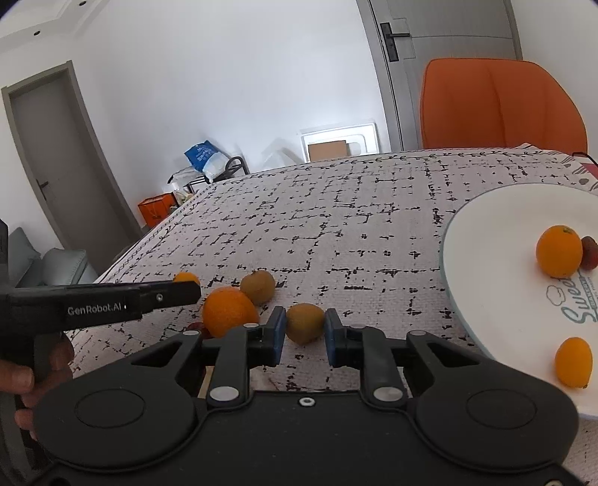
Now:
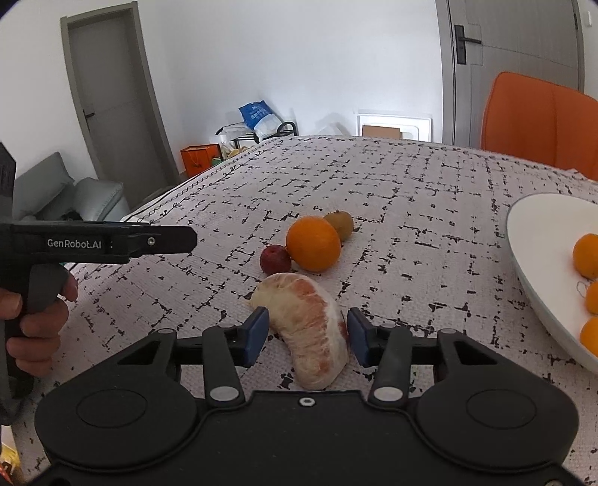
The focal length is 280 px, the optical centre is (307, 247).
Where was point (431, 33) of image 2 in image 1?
[359, 38]
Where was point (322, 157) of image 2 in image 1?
[251, 201]
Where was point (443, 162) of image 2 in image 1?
[377, 177]
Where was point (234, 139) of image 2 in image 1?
[187, 184]
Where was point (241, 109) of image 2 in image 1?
[187, 153]
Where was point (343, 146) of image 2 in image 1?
[274, 182]
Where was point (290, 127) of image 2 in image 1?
[238, 162]
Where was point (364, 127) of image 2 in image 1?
[310, 147]
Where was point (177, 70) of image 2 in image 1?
[120, 124]
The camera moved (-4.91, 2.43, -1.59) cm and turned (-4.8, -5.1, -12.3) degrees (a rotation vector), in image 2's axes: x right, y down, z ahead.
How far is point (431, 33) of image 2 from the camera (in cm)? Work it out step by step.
Match in image 1: (359, 38)
Lens distortion: too large to triangulate
Depth ≈ 107.0 cm
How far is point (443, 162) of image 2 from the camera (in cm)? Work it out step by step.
Match in image 1: (377, 177)
Lens distortion: too large to triangulate
Depth ≈ 34.0 cm
